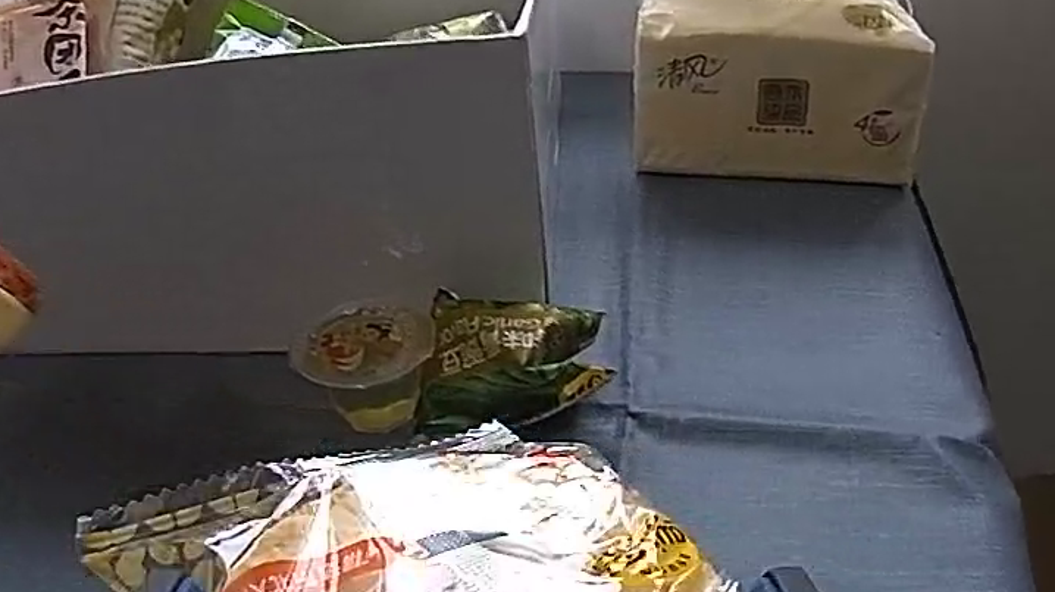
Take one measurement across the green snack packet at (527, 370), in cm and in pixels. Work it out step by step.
Actual span ≈ 5.8 cm
Edges: (431, 360), (611, 380)
Span in the image = sqrt((611 - 431)^2 + (380 - 360)^2) = 181 px
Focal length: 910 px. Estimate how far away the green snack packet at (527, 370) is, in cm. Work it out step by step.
Depth = focal length * actual span / span in the image = 910 * 5.8 / 181 = 29.2 cm
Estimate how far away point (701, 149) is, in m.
0.398
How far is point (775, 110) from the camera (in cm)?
37.6
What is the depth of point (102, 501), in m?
0.288
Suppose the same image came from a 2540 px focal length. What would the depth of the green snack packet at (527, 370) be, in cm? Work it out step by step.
Depth = focal length * actual span / span in the image = 2540 * 5.8 / 181 = 81.4 cm
